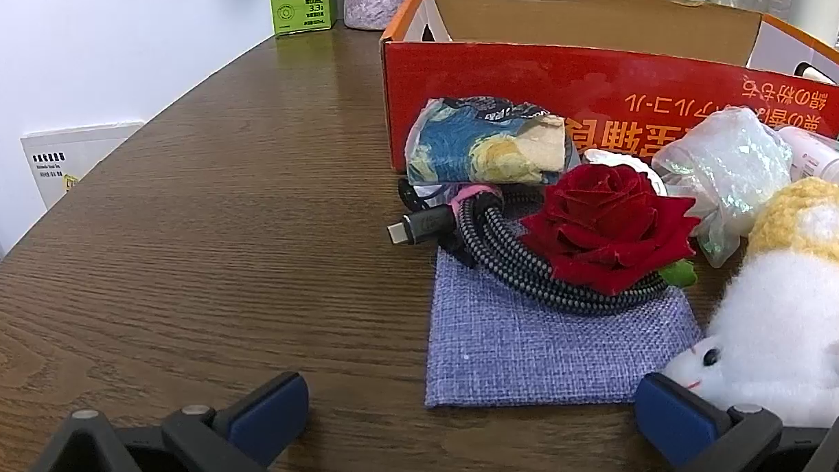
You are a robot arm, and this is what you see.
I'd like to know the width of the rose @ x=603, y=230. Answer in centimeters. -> about 4.9 centimeters
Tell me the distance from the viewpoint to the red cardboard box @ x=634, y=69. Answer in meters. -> about 0.220 meters
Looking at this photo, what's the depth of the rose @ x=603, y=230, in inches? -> about 6.5 inches
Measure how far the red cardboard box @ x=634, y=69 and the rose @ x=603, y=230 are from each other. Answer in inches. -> about 4.0 inches
